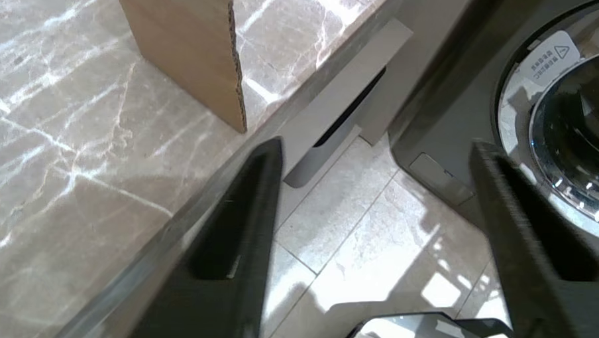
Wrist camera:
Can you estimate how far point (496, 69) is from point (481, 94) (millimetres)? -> 67 millimetres
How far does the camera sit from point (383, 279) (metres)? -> 1.065 metres
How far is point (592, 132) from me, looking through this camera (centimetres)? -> 63.3 centimetres
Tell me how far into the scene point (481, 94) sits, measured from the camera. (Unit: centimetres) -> 72.0 centimetres
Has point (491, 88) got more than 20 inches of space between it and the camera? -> Yes
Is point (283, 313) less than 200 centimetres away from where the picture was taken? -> Yes
